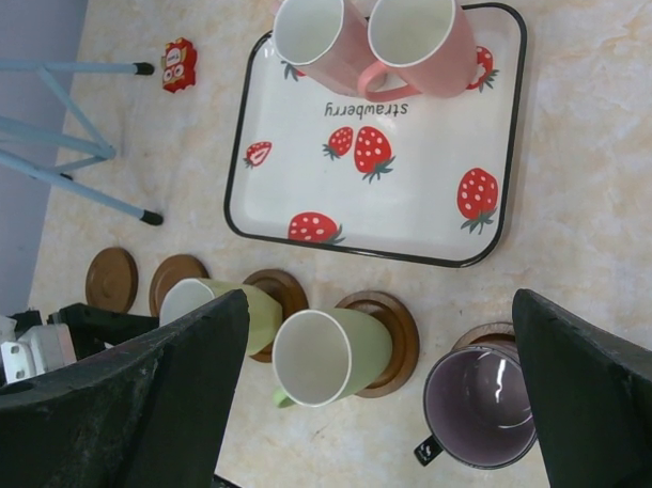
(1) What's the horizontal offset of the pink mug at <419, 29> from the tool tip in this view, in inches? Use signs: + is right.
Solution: +1.2
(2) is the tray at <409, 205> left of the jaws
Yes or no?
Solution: No.
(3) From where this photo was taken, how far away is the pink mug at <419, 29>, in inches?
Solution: 16.5
